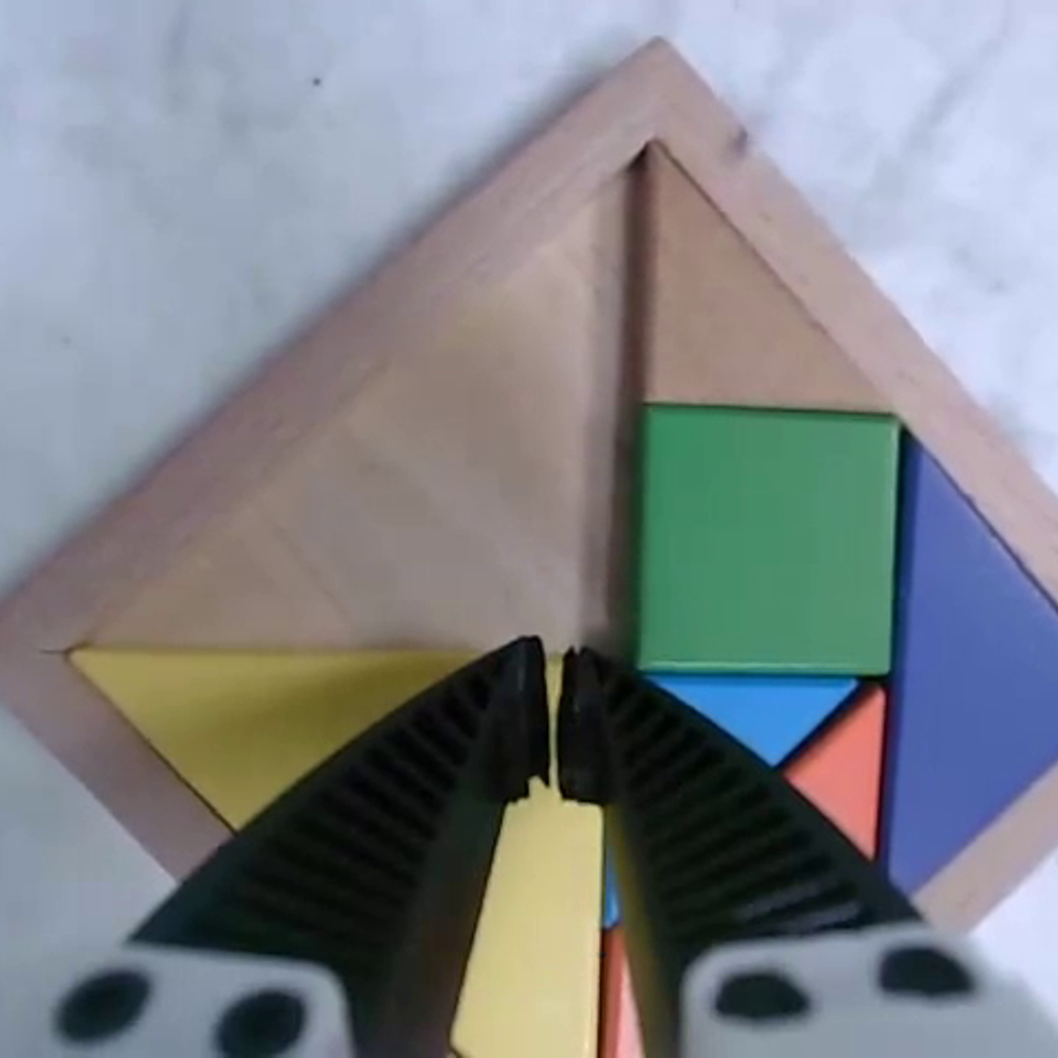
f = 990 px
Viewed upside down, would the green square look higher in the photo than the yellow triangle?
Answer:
no
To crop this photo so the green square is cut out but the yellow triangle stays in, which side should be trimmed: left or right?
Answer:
right
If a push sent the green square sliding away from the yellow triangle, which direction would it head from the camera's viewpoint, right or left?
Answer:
right
